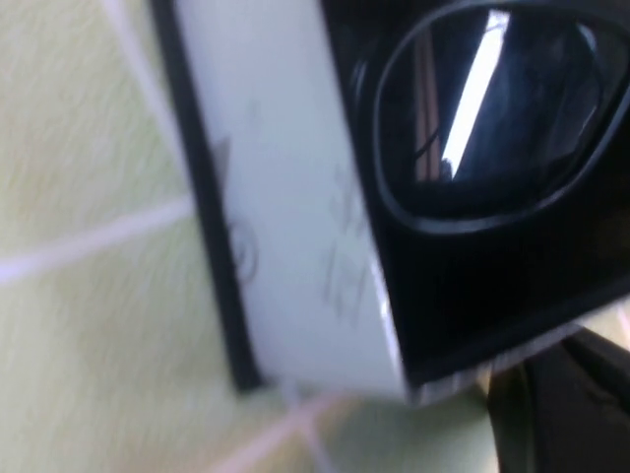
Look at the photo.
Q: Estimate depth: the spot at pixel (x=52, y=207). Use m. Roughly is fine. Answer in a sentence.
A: Relative to the camera, the spot at pixel (x=52, y=207) sits at a depth of 0.09 m.
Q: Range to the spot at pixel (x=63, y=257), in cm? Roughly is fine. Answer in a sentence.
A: From the lens, the spot at pixel (x=63, y=257) is about 9 cm away.
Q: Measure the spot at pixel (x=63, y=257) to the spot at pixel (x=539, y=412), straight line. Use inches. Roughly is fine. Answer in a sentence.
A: The 3D distance between the spot at pixel (x=63, y=257) and the spot at pixel (x=539, y=412) comes to 3 in.
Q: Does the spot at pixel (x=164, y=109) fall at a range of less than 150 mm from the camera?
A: Yep.
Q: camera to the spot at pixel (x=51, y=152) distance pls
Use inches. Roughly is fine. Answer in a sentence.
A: In this image, the depth of the spot at pixel (x=51, y=152) is roughly 3 in.
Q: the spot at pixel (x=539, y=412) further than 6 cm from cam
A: Yep.
